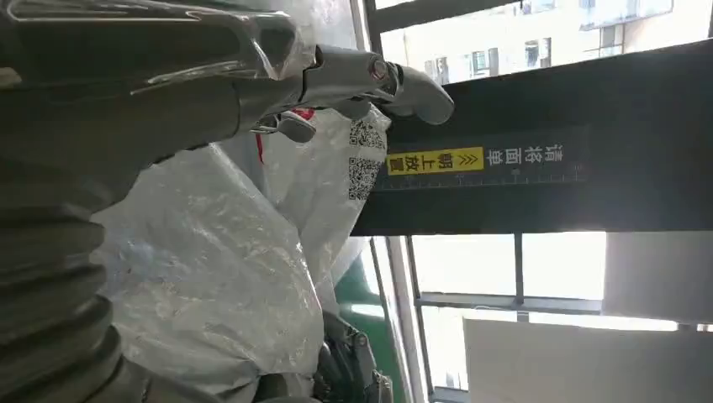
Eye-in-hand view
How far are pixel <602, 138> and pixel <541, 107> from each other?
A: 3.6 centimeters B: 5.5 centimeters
B: 5.5 centimeters
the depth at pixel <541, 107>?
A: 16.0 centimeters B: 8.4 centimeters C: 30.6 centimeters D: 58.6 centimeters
C: 30.6 centimeters
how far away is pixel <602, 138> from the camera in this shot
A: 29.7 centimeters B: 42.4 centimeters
A: 29.7 centimeters
